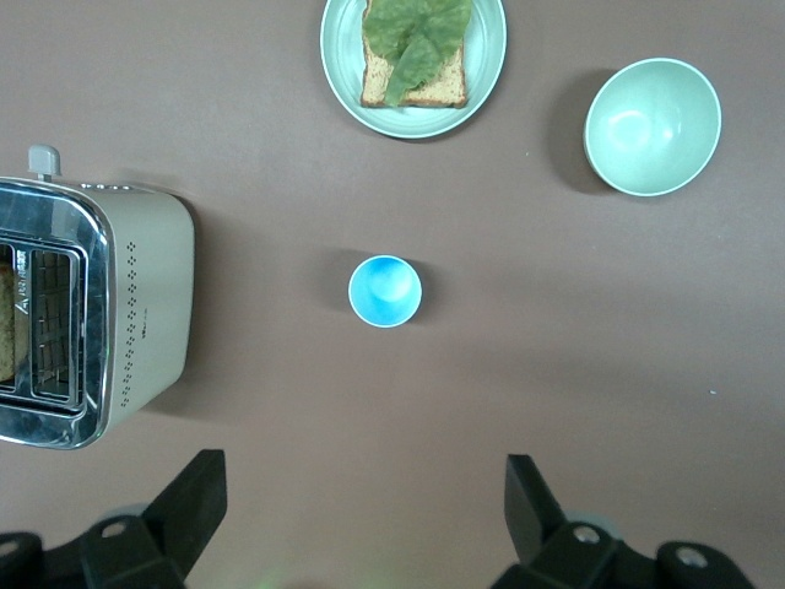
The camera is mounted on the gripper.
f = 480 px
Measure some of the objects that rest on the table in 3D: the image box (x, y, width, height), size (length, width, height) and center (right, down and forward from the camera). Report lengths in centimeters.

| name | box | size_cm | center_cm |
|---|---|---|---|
| mint green bowl | [584, 58, 137, 138] | [13.4, 12.7, 4.9] | [27.2, -17.6, 51.1] |
| blue cup | [348, 255, 74, 73] | [7.9, 7.9, 4.5] | [-0.8, -0.6, 56.2] |

